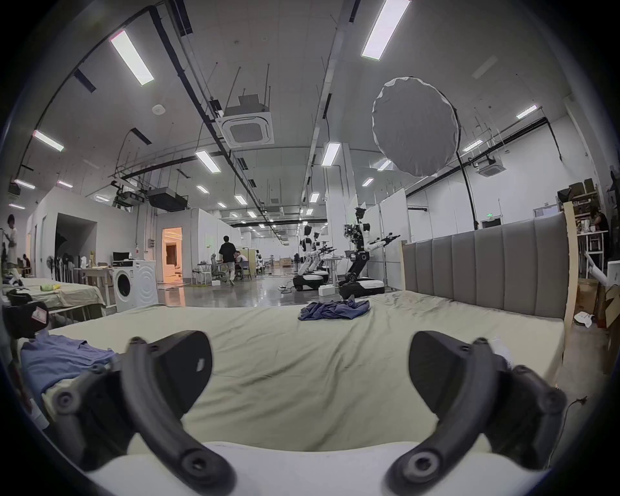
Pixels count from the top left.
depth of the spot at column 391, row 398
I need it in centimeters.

~25.4cm

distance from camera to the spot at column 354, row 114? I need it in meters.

~4.725m

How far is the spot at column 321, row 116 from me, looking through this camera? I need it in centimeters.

~386.9cm

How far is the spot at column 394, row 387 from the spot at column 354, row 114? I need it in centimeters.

~645.7cm

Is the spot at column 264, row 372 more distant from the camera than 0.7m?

nope

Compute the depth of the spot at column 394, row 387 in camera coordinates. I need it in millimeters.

~284mm

